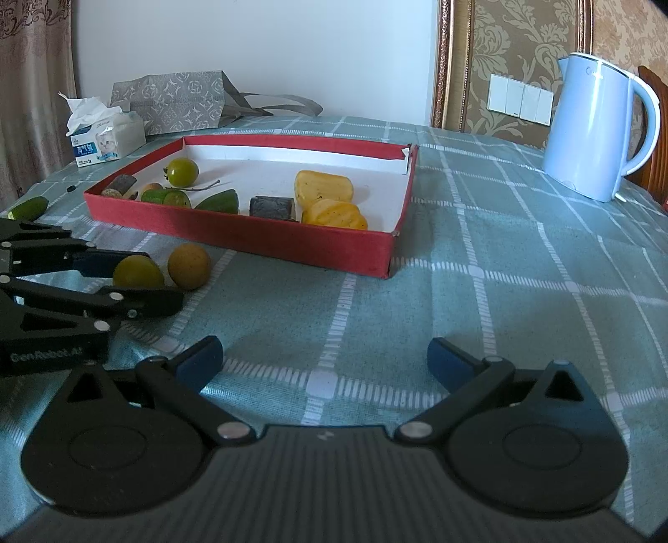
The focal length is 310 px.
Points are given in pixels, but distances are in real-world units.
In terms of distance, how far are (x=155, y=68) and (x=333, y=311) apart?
102.7cm

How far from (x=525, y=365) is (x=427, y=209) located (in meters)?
0.179

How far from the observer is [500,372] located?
0.076 meters

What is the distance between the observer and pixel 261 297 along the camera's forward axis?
7.51 inches

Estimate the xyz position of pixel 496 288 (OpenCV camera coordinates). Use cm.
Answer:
(12.1, 1.7, 19.6)

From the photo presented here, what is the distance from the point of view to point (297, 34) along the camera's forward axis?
0.651 meters

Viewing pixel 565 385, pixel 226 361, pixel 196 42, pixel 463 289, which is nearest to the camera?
pixel 565 385

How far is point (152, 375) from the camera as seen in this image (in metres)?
0.074

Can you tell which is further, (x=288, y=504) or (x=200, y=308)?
(x=200, y=308)

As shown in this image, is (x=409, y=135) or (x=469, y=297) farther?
(x=409, y=135)

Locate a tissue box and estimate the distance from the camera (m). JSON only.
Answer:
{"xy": [107, 138], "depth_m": 0.424}

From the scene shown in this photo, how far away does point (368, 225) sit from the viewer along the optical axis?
231mm

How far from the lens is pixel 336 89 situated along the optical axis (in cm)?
72.9

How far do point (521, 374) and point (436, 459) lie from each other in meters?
0.050

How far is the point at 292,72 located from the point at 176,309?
2.523 feet

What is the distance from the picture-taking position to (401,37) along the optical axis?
61.2cm

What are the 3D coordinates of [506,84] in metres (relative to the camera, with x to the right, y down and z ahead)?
(0.420, -0.419, 0.542)

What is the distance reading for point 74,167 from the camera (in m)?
0.464
